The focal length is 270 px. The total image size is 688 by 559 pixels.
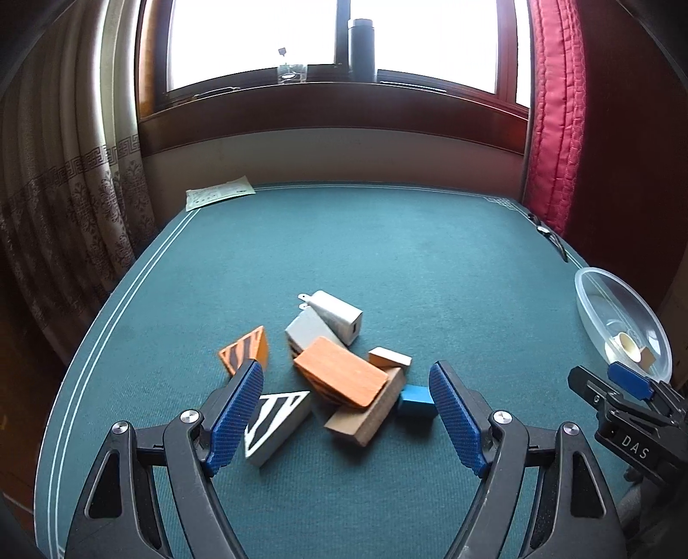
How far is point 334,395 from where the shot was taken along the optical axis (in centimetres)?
16.3

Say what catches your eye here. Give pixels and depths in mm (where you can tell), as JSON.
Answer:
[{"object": "grey block", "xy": [308, 329], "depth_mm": 187}, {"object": "orange flat block", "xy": [344, 376], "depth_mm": 164}, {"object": "zebra-striped wedge", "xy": [275, 419], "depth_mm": 138}, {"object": "blue wedge", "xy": [416, 400], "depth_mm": 153}, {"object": "glass", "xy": [293, 73]}, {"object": "orange striped wedge", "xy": [245, 350], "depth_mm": 174}]

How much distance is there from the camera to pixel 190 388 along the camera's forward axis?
175 millimetres

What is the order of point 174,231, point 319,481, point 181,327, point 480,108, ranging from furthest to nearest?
point 480,108 → point 174,231 → point 181,327 → point 319,481

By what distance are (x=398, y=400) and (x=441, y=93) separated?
0.662 metres

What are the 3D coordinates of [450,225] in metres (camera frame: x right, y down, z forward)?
(0.176, -0.107, 0.403)

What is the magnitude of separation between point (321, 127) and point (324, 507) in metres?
0.637

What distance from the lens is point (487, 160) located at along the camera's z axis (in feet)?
1.838

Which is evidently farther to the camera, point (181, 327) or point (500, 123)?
point (500, 123)

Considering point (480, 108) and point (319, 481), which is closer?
point (319, 481)

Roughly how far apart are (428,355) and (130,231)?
0.764m

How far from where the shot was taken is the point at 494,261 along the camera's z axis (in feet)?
1.077

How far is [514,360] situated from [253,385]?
22.3cm

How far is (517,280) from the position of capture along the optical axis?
0.978 feet

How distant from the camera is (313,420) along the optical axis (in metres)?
0.167

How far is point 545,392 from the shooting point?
0.569ft

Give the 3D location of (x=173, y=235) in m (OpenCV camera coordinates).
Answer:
(-0.280, -0.091, 0.362)

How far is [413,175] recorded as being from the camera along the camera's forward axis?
1.924 ft
